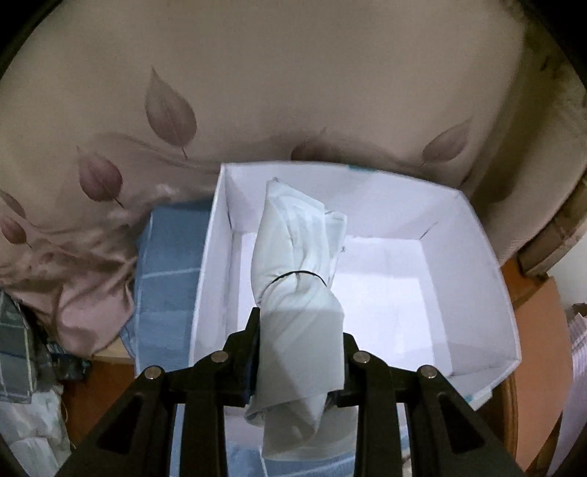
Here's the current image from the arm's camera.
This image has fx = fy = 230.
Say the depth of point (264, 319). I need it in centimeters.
around 10 cm
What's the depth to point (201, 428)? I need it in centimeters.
around 5 cm
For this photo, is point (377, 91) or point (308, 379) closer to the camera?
point (308, 379)
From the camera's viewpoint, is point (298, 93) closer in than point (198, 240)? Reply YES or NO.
YES
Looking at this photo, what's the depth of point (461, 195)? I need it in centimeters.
around 24 cm
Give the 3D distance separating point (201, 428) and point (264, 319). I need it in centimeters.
around 6 cm
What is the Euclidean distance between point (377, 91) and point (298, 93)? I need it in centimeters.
around 7 cm
